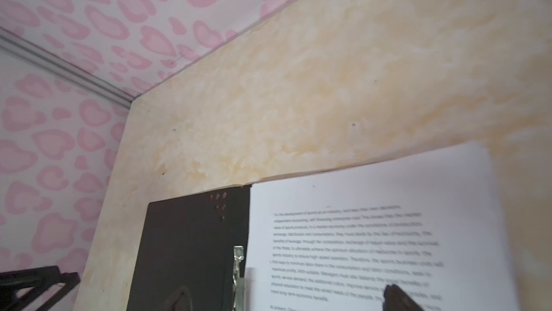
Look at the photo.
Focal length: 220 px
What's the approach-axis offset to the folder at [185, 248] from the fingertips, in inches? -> Along the tool axis, the folder at [185, 248] sits beyond the tool tip by 7.0 in.
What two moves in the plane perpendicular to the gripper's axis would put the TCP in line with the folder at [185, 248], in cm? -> To line the gripper up with the folder at [185, 248] in its own frame, it should move 14.5 cm to the left and 14.7 cm down.
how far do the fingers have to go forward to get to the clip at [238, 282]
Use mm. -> Along the tool axis, the clip at [238, 282] sits beyond the tool tip by 108 mm.
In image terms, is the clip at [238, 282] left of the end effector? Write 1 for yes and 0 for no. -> 1
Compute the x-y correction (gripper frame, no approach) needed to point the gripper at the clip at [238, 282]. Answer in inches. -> Aligning the claw with the clip at [238, 282] in gripper coordinates takes 2.1 in to the left and 5.0 in down.
